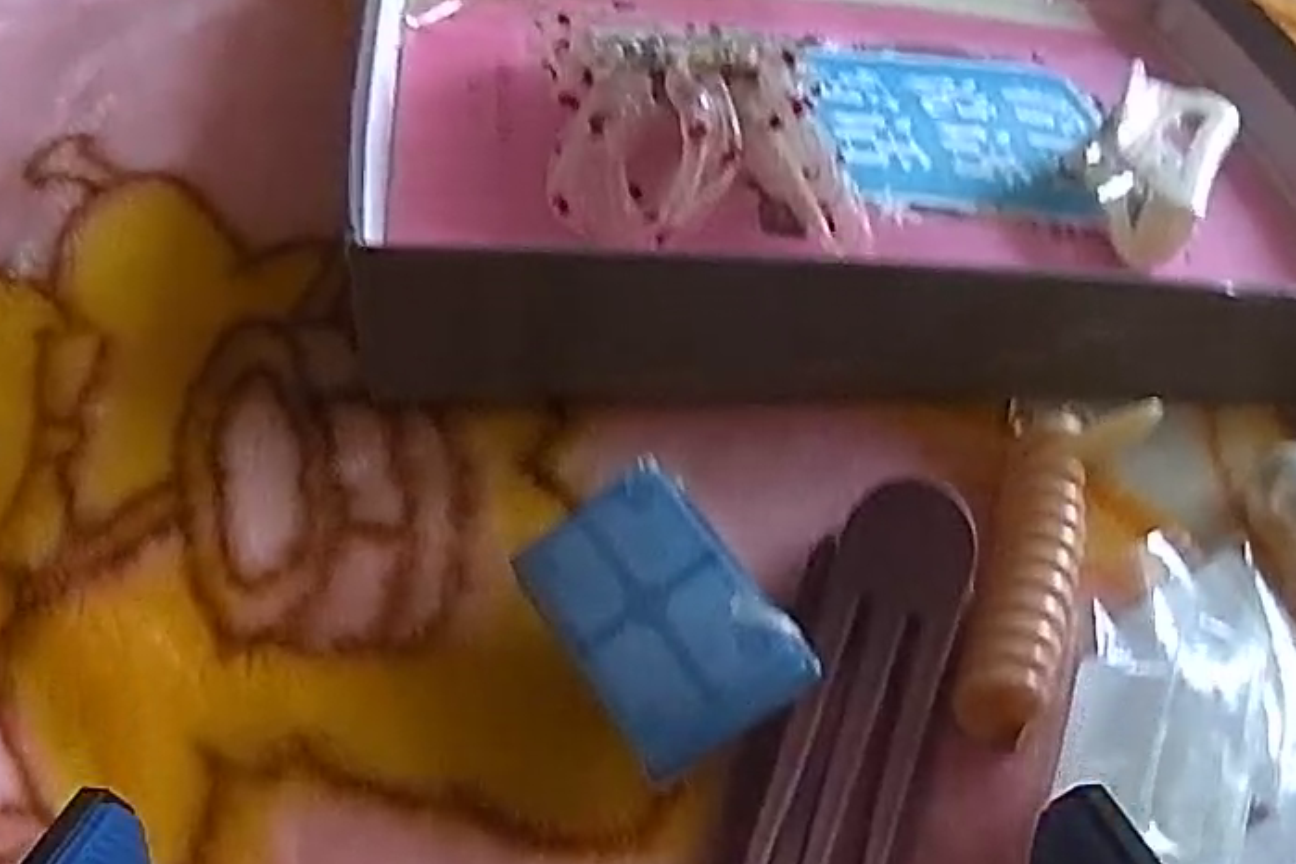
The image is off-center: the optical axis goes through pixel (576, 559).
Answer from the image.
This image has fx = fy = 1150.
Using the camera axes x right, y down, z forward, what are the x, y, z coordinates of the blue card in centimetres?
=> [10.8, -10.5, 30.5]
